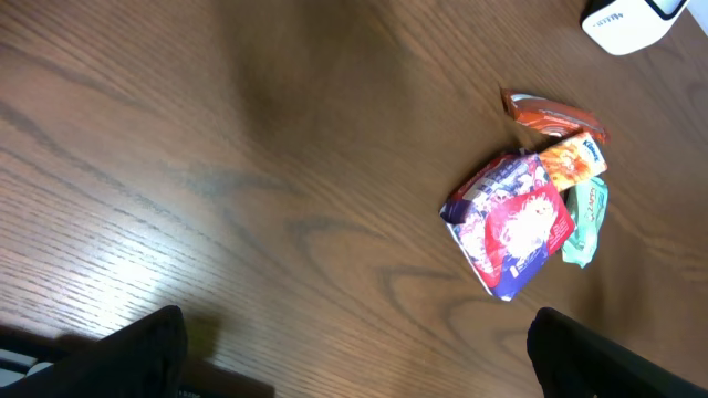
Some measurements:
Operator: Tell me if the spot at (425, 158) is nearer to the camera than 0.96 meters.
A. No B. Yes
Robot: B
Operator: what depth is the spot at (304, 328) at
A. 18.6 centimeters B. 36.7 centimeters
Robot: B
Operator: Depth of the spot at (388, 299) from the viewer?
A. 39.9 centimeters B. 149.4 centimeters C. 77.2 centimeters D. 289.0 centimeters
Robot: A
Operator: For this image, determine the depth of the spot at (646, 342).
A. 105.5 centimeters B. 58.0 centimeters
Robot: B
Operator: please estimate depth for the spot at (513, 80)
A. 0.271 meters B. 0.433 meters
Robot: B
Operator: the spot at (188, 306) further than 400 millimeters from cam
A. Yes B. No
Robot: B
